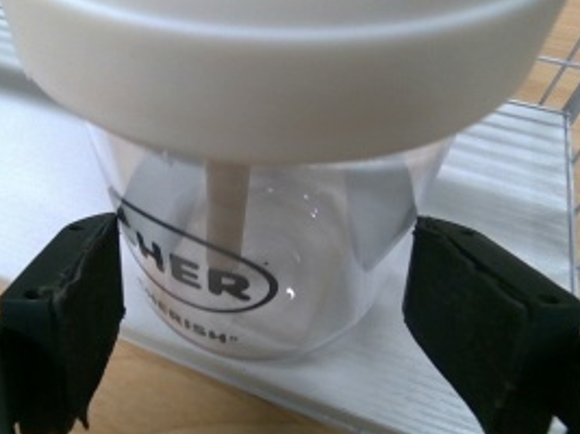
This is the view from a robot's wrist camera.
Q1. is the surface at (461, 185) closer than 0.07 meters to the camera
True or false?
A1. false

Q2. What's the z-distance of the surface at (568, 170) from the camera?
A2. 191 millimeters

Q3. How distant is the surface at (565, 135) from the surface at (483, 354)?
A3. 156 millimeters

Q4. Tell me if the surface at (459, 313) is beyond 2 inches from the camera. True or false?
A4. true

